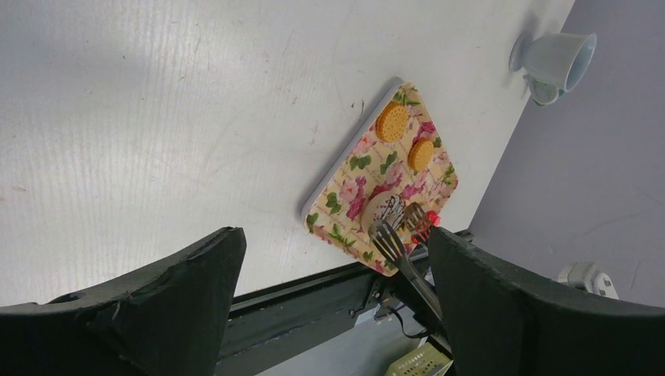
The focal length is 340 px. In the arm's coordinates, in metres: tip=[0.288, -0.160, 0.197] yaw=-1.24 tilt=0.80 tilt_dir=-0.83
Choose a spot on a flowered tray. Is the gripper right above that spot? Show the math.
Flowered tray: pixel (370, 171)
Spot straight below the gripper: (177, 122)
Error right in the picture ~ 0.215 m
Error up in the picture ~ -0.123 m
Picture right, in the arm's axes = (cos(yaw), sin(yaw)) = (cos(-1.24), sin(-1.24)) = (0.325, -0.946)
Picture up, in the arm's axes = (-sin(yaw), cos(yaw)) = (0.946, 0.325)
Move = error right * picture right + error up * picture up = 0.215 * (0.325, -0.946) + (-0.123) * (0.946, 0.325) = (-0.046, -0.243) m
Target = tip + move = (0.288, -0.160) + (-0.046, -0.243) = (0.242, -0.403) m
Distance to move = sqrt((-0.046)**2 + (-0.243)**2) = 0.247 m
Lined up (within 0.02 m)? 0.247 >= 0.02, so no
